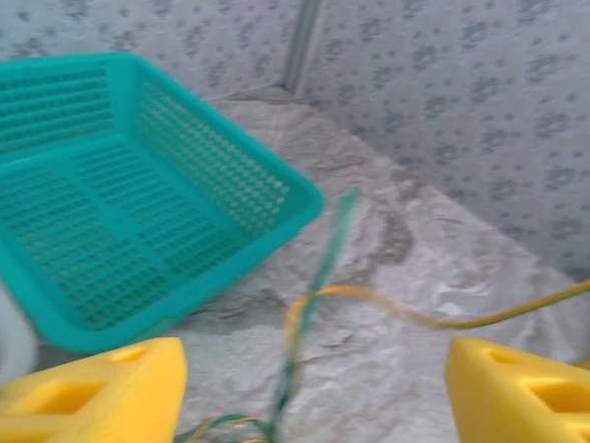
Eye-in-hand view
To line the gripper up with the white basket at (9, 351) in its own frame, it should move 0.167 m left and 0.090 m down.
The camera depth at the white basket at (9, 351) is 0.215 m.
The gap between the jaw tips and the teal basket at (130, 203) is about 0.418 m.
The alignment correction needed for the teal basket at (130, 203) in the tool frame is 0.211 m left and 0.115 m down.
